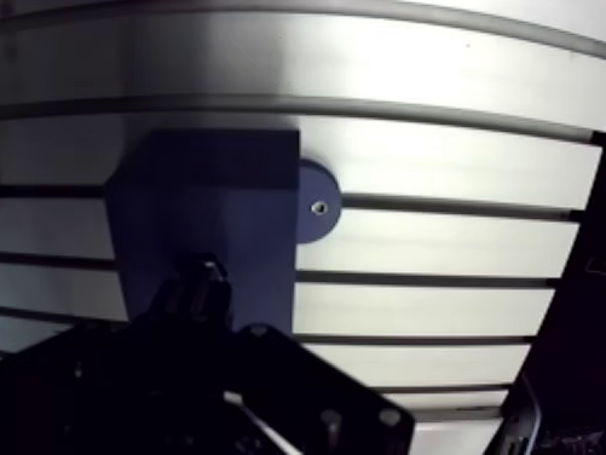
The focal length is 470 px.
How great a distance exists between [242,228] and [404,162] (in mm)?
102

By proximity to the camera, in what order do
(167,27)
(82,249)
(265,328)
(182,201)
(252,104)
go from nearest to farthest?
(265,328), (182,201), (167,27), (252,104), (82,249)

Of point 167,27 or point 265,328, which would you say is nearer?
point 265,328

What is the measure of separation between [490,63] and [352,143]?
0.08m

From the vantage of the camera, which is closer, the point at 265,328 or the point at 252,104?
the point at 265,328

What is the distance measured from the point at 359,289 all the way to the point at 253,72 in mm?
140

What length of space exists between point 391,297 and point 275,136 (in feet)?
0.41

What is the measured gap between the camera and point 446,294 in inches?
10.86

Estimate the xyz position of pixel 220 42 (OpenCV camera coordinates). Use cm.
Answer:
(-3.8, -8.7, 20.3)

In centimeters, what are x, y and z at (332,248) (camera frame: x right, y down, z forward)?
(1.6, 1.2, 25.9)

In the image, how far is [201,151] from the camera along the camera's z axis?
0.20 meters

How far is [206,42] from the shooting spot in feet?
0.67

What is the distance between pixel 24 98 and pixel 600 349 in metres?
2.12

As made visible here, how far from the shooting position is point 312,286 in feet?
0.90

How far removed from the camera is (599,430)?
180.9cm

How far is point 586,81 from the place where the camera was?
20.7cm

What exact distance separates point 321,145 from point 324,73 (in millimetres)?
37

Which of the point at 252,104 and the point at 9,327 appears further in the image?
the point at 9,327

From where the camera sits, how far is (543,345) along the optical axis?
1.62 m

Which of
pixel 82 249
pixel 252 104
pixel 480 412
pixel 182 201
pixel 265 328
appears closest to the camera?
pixel 265 328

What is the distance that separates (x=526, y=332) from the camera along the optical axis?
0.958 ft

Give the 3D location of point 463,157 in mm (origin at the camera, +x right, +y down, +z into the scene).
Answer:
(84, -37, 231)

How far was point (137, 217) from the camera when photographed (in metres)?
0.17
